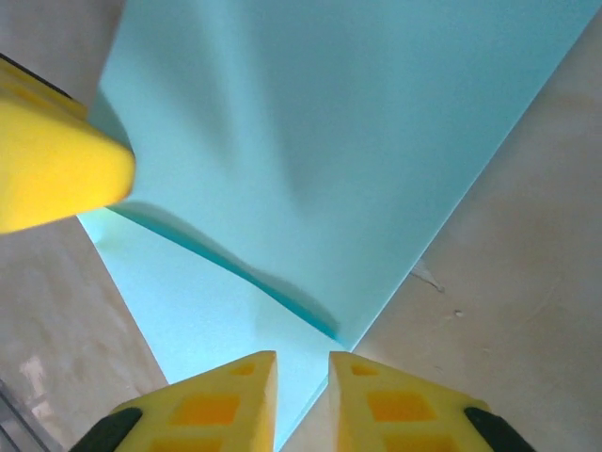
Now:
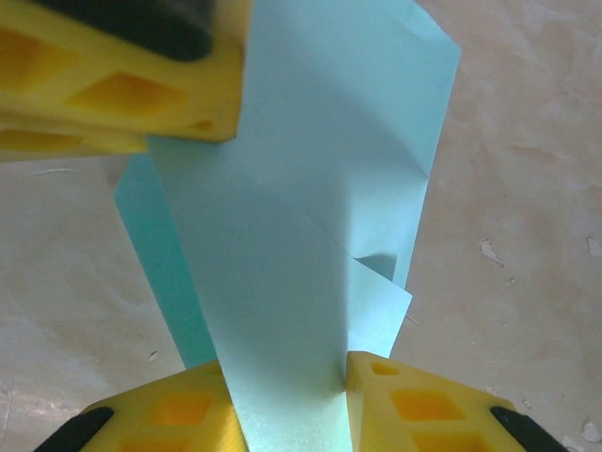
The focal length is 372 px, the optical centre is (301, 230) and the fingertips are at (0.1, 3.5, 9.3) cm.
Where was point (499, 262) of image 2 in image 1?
[436, 285]
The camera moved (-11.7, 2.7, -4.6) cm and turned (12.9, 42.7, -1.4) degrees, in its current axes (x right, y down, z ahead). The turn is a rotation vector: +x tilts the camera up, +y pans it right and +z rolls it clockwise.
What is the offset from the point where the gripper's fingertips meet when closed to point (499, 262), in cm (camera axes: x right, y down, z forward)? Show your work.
In image 1: (436, 285)
Lens distortion: small
With the camera's turn undone = (436, 285) rotated by (-12.9, -42.7, 1.4) degrees = (140, 381)
Shift in x = 140 − 499 = -359 px
Pixels from centre = 140 − 301 = -161 px
Depth = (focal length × move right − pixels from centre × move ahead) / shift = (372 × (-11.7) − (-161) × (-4.6)) / (-359) = (-4352.4 − 740.6) / (-359) = -5093 / (-359) = 14.2 cm
Right of the camera = (x − centre x) × depth / focal length = (499 − 301) × 14.2 / 372 = 7.6 cm
Down from the camera = (y − centre y) × depth / focal length = (262 − 230) × 14.2 / 372 = 1.2 cm
Offset = (right, down, depth) − fingertips = (7.6, 1.2, 14.2) − (0.1, 3.5, 9.3) = (7.5, -2.3, 4.9) cm
Between the fingers? no
